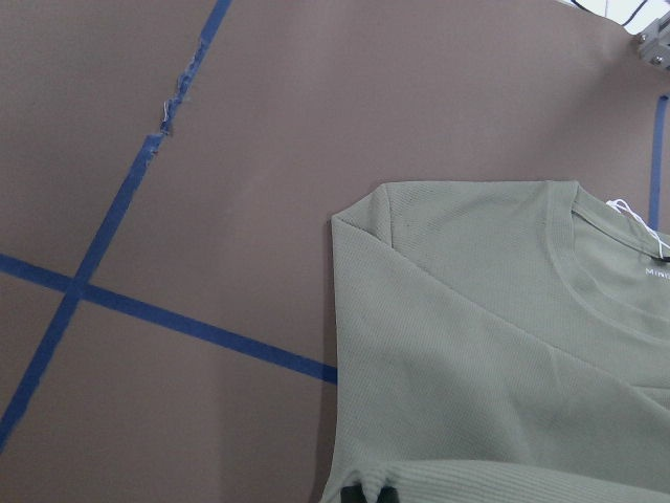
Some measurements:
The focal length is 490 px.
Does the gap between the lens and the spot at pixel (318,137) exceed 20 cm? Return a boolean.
True
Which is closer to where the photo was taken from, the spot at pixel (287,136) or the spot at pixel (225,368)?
The spot at pixel (225,368).
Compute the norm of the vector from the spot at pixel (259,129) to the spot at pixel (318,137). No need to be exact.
Approx. 4 cm.
